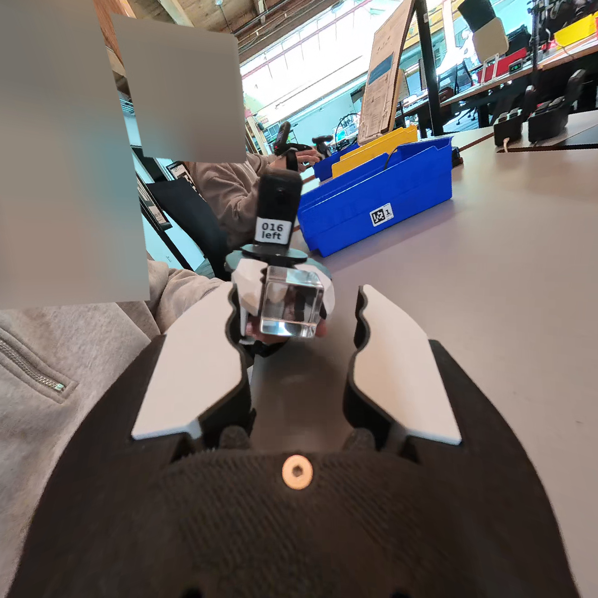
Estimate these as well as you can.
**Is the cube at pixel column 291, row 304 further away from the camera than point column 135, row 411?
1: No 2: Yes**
2

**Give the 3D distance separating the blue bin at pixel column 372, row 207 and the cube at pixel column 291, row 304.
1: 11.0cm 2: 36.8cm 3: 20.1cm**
2

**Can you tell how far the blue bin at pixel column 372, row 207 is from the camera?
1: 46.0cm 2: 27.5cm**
1

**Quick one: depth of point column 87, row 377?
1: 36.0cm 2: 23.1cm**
2

